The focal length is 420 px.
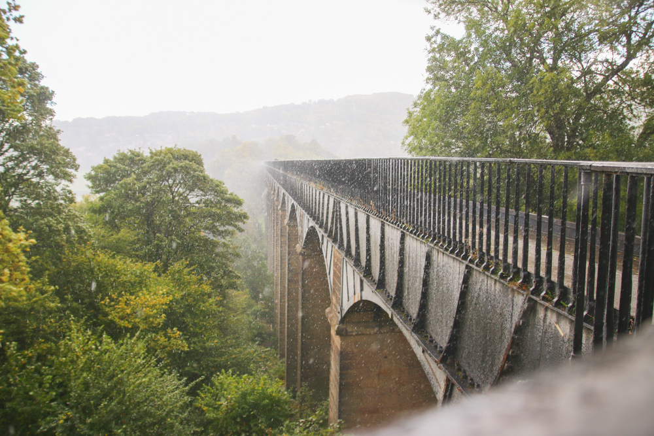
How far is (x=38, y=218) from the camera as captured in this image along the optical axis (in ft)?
41.8

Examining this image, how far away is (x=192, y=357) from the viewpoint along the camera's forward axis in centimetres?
1617

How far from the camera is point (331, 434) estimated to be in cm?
934

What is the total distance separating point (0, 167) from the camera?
13070 millimetres

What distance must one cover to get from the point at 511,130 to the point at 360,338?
8.42m

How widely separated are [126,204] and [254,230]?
5402 cm

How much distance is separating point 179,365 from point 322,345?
7.35m

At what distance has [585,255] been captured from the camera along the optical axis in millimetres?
2543

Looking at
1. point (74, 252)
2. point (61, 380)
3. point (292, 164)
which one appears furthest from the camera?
point (292, 164)

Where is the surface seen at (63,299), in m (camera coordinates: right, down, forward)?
(-8.64, 2.68, 13.65)

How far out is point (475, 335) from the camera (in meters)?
3.62

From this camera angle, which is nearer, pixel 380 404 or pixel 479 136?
pixel 380 404

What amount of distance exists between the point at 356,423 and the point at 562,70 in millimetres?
11206

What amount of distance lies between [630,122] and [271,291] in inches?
1326

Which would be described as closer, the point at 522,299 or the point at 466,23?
the point at 522,299

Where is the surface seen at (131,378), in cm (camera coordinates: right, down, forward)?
(-447, 369, 955)

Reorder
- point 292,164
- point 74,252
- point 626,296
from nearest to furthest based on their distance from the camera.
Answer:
point 626,296
point 74,252
point 292,164

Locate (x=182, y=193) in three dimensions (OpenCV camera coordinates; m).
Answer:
(-7.43, -1.24, 21.39)

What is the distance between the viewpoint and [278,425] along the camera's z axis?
12.0 meters

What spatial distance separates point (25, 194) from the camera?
12977 millimetres

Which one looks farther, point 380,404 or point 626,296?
point 380,404

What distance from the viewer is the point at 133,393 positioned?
9375mm

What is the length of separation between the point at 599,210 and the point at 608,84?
9.82 metres
